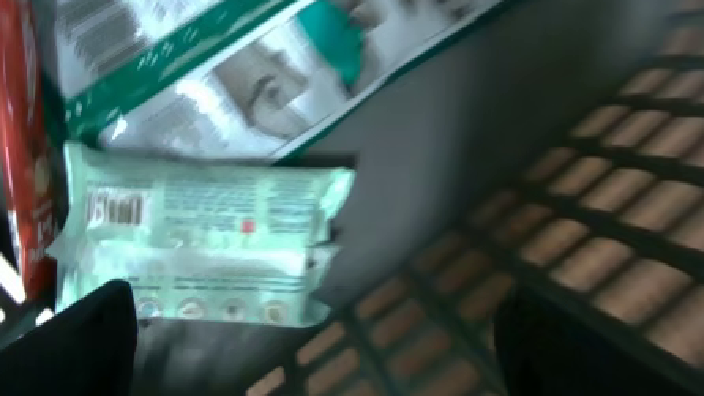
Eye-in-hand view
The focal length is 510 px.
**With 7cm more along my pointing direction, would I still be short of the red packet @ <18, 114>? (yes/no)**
yes

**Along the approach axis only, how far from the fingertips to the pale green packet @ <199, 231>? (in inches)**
About 5.1in.

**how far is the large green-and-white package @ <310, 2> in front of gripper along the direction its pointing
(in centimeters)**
Estimated 19.1cm.

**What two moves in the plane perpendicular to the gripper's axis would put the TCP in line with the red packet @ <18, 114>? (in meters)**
Shift 0.132m to the left and 0.022m down.

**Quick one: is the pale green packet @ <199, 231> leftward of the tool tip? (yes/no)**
yes

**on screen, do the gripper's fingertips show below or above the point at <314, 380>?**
The gripper's fingertips appear above the point at <314, 380> in the image.

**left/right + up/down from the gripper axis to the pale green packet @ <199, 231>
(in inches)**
Go 2.1in to the left and 3.2in down.

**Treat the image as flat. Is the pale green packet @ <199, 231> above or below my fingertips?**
The pale green packet @ <199, 231> appears above the fingertips in the image.

